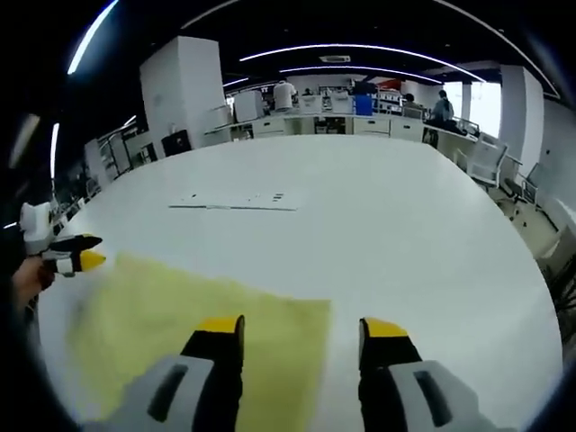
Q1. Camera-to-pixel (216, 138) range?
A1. around 96.8 inches

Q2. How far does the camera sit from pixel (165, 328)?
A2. around 5.4 inches

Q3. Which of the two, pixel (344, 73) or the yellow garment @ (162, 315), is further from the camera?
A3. pixel (344, 73)

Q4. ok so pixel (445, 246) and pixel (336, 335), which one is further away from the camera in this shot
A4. pixel (445, 246)

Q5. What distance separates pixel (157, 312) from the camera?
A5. around 5.9 inches

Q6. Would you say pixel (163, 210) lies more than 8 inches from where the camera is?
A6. yep

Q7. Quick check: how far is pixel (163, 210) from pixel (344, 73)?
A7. around 275.4 inches

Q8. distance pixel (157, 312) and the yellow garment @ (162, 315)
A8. around 0.4 inches

